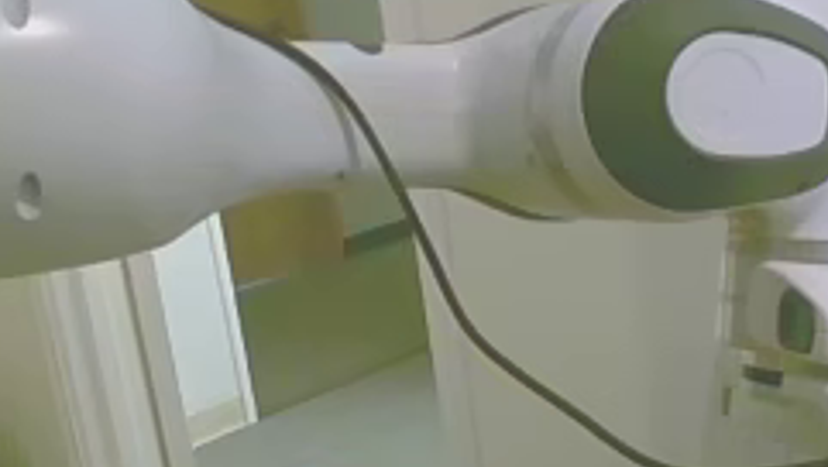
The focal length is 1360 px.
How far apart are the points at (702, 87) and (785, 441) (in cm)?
16.2
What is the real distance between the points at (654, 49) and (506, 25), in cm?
12.0
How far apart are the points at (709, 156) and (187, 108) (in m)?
0.185
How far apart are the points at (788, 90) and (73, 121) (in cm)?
25.3
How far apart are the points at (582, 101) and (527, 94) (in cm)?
4.8
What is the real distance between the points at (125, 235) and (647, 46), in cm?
19.3
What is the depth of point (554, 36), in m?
0.526
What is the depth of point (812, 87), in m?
0.505
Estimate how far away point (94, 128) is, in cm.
40.7
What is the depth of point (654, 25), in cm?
48.7
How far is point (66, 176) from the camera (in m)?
0.408
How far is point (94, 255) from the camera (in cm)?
44.0
